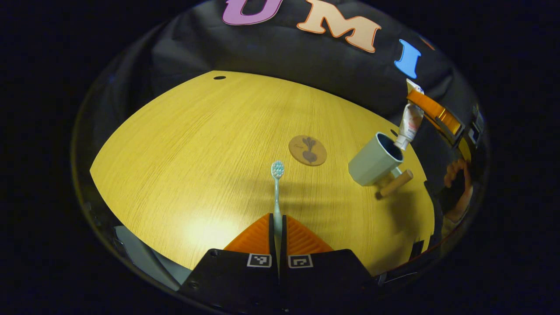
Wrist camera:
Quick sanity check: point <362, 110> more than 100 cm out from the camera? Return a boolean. False
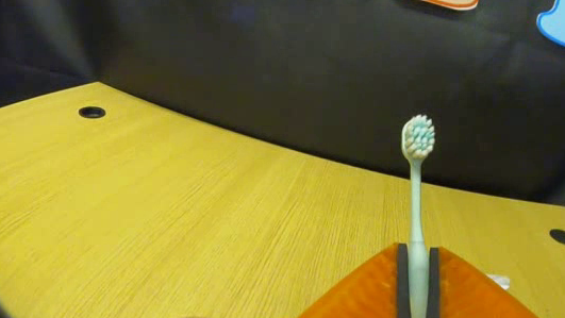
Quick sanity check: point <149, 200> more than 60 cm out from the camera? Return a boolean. False
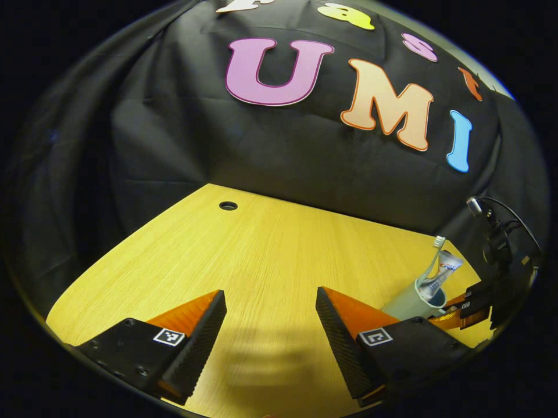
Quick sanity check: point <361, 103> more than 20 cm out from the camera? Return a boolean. True
